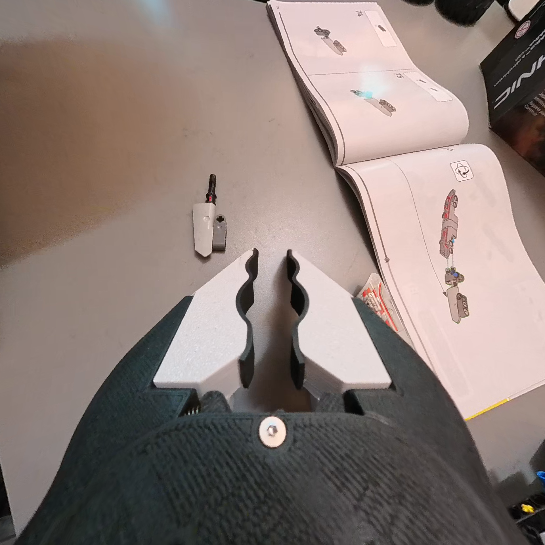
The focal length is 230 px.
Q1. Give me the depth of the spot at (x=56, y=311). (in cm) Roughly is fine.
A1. About 13 cm

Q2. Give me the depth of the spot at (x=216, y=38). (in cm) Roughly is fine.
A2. About 21 cm

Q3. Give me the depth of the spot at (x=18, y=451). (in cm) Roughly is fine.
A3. About 11 cm

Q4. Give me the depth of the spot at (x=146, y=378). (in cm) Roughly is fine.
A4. About 6 cm

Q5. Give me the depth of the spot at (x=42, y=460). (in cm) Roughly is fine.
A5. About 11 cm

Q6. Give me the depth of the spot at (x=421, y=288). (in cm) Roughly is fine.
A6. About 16 cm

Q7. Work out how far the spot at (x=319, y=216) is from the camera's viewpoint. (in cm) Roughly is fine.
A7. About 17 cm

